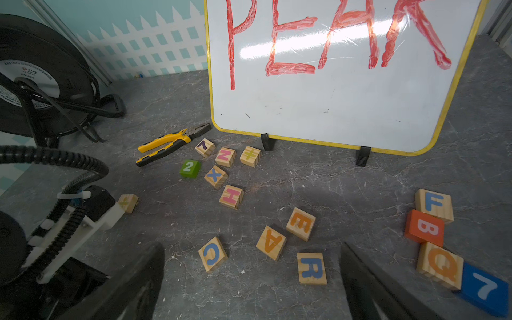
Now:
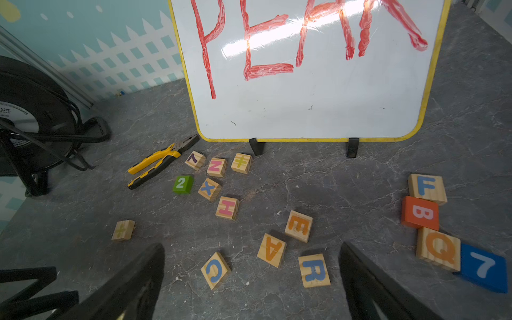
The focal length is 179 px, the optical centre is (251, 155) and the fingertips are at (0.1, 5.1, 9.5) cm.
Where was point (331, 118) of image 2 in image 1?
[345, 124]
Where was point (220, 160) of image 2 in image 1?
[229, 150]
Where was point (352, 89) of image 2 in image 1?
[371, 98]
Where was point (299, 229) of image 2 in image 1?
[301, 226]
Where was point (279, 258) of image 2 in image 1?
[278, 251]
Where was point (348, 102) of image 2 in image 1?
[365, 110]
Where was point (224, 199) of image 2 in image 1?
[229, 188]
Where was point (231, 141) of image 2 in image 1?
[243, 134]
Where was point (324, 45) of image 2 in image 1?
[349, 51]
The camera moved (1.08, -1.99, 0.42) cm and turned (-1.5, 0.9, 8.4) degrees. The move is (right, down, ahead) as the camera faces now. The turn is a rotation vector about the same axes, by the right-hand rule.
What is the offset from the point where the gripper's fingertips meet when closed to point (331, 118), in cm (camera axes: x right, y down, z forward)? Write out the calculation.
Same point in image 1: (345, 124)
Lens distortion: small
Without the rotation = (345, 124) rotated by (1.5, -0.9, -8.4) degrees = (336, 106)
Disparity in y = 106 - 118 = -12 px
Pixels from centre = 106 - 155 = -49 px
Depth = (focal length · move down - pixels from centre · move ahead) / disparity = (179 · (-1.99) - (-49) · 0.42) / (-12) = (-356.21 - (-20.58)) / (-12) = -335.63 / (-12) = 28.0 cm
Right of the camera ≈ 12.3 cm
Down from the camera ≈ -5.4 cm
From the fingertips = (right, down, depth) - fingertips = (12.3, -5.4, 28.0) - (0.1, 5.1, 9.5) = (12.2, -10.5, 18.5) cm
Between the fingers? no
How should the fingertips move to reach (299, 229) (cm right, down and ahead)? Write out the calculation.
Same point in image 1: (301, 226)
Lens distortion: small
Without the rotation = (301, 226) rotated by (1.5, -0.9, -8.4) degrees = (307, 213)
Disparity in y = 213 - 229 = -16 px
Pixels from centre = 213 - 155 = 58 px
Depth = (focal length · move down - pixels from centre · move ahead) / disparity = (179 · (-1.99) - 58 · 0.42) / (-16) = (-356.21 - 24.36) / (-16) = -380.57 / (-16) = 23.8 cm
Right of the camera ≈ 6.3 cm
Down from the camera ≈ 9.2 cm
From the fingertips = (right, down, depth) - fingertips = (6.3, 9.2, 23.8) - (0.1, 5.1, 9.5) = (6.2, 4.1, 14.3) cm
Between the fingers? no
